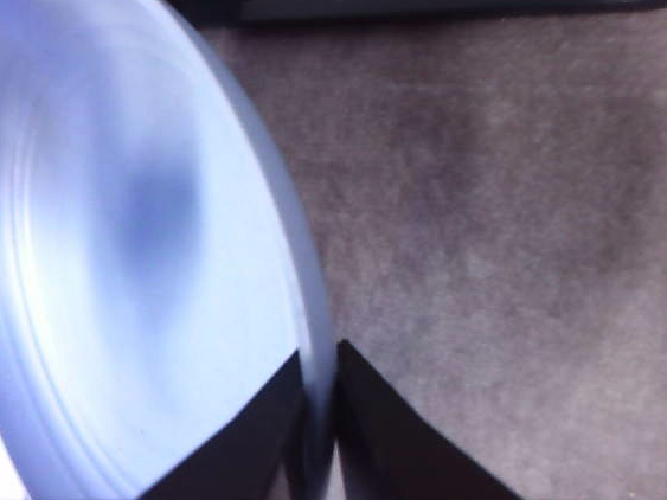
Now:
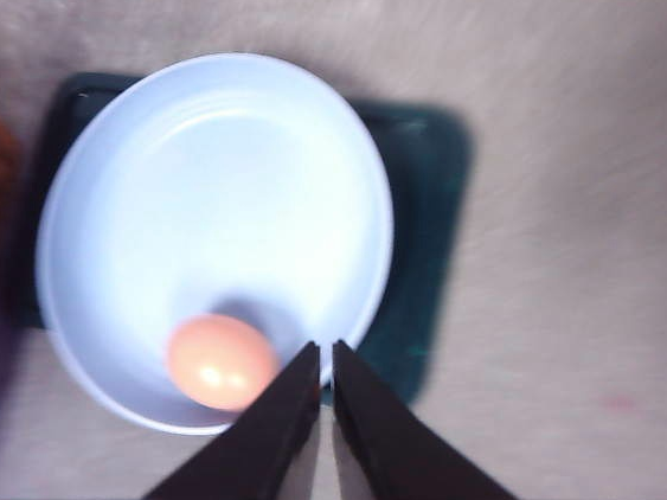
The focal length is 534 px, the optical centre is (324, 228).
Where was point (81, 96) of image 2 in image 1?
out of view
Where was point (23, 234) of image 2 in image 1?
out of view
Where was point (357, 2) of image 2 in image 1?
out of view
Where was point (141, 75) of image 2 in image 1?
out of view
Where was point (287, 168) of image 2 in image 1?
out of view
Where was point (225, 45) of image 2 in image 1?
out of view
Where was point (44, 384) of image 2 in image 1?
hidden
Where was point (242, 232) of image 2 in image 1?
out of view
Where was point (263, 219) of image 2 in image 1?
out of view
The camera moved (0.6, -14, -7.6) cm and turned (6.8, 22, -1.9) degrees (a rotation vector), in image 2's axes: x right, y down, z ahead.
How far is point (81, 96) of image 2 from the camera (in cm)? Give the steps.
In image 1: out of view, so can't triangulate
Estimated depth ~ 34.4 cm
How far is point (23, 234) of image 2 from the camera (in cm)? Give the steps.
In image 1: out of view, so can't triangulate
Estimated depth ~ 34.2 cm
